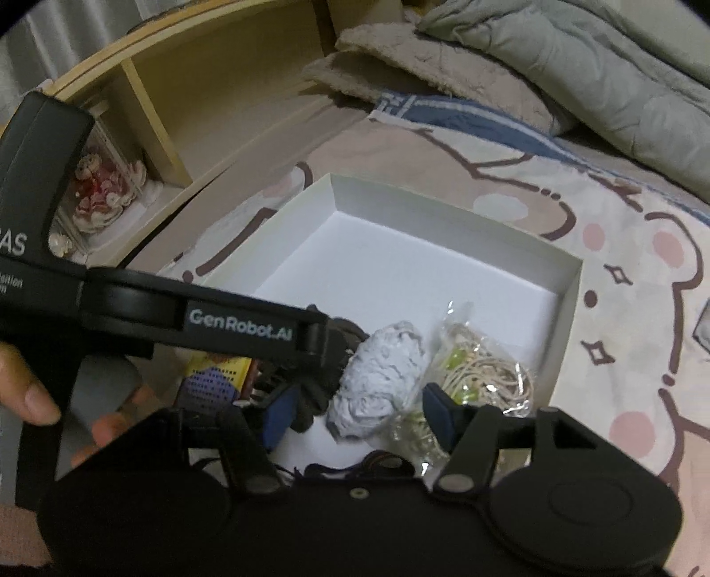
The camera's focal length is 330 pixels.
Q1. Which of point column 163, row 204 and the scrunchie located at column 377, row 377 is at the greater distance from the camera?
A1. point column 163, row 204

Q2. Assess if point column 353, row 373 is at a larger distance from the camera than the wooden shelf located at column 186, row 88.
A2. nope

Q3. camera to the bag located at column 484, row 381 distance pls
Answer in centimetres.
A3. roughly 20.0cm

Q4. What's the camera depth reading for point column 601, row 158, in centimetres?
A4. roughly 41.1cm

